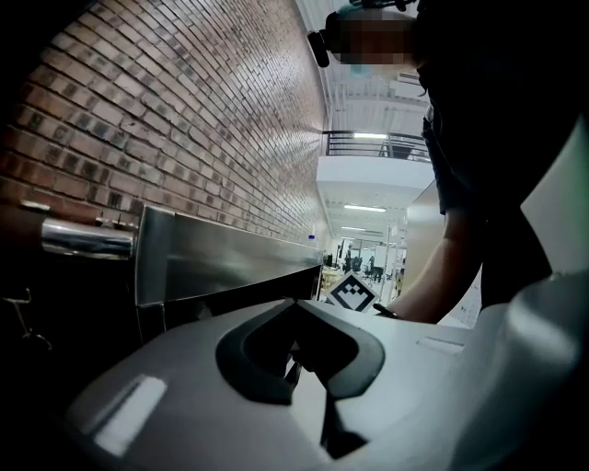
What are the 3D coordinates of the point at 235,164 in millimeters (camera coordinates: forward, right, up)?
(729, -351, 405)

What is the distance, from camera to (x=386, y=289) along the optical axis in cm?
270.0

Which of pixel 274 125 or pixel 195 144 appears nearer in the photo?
pixel 195 144

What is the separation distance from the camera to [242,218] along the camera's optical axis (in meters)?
0.87

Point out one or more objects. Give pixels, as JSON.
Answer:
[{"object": "brick wall", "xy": [183, 120]}]

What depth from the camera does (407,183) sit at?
2.21 meters

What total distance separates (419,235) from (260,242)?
5.618 ft

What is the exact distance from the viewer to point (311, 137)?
7.219 ft

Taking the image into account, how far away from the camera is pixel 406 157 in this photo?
248.1 centimetres

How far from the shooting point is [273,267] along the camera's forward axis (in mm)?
258

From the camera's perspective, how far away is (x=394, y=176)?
2.32 metres

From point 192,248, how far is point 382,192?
3.45 meters

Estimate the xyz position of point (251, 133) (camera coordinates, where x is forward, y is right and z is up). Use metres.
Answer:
(0.803, -0.294, 0.676)

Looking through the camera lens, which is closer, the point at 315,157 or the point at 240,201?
the point at 240,201

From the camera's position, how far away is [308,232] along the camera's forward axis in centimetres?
280.0

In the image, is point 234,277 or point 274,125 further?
point 274,125

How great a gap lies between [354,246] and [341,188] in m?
2.72

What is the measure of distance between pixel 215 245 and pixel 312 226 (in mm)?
2967
